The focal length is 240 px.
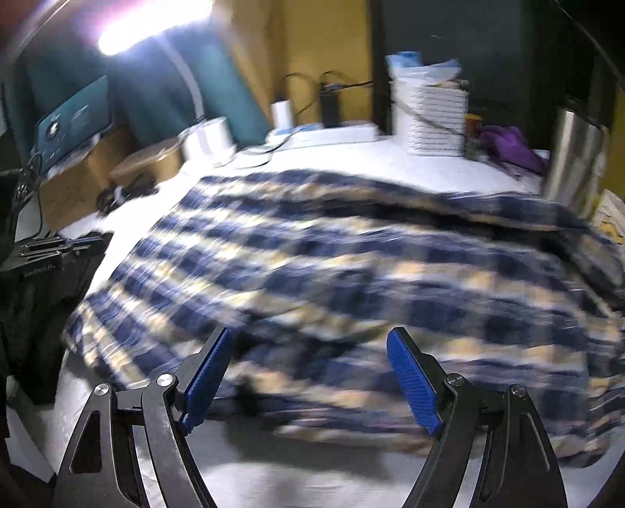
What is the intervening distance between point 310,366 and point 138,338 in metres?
0.123

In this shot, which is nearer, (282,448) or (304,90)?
(282,448)

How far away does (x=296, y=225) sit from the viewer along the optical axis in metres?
0.195

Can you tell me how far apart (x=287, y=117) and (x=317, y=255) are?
0.340 m

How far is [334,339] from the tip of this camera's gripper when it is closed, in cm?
1.4

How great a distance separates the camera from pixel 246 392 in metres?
0.109

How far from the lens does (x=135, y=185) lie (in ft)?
1.099

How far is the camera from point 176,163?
0.373 m

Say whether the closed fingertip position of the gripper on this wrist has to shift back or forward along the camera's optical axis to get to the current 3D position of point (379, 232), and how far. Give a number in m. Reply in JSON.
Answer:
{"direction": "forward", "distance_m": 0.036}

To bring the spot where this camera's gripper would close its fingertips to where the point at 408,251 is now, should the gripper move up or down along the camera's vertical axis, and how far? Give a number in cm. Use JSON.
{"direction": "up", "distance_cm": 4.7}

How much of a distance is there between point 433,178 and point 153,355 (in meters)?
0.341

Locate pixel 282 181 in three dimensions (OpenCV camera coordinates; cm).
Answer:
(-2.6, -8.1, 21.4)

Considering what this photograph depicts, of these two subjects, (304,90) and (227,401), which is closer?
(227,401)

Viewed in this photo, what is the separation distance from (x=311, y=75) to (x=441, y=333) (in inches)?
16.95

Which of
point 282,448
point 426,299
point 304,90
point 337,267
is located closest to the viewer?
point 282,448

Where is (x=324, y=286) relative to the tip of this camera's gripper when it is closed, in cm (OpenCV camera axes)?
(0.8, -2.6, 1.2)

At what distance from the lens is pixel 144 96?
30.0 centimetres

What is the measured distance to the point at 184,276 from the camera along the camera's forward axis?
7.23 inches

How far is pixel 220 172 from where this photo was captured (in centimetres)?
35.3

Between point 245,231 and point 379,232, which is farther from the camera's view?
point 245,231

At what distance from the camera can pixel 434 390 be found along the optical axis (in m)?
0.065

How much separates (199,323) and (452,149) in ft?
1.325

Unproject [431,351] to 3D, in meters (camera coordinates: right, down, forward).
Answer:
(0.059, 0.041, 0.102)

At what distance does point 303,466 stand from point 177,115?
1.795 ft

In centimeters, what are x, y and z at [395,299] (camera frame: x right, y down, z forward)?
(4.7, 1.8, 12.6)

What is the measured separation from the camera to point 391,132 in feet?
1.229

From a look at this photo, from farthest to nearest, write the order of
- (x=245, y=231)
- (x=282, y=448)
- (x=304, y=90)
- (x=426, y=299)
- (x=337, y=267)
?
(x=304, y=90) > (x=245, y=231) > (x=337, y=267) > (x=426, y=299) > (x=282, y=448)
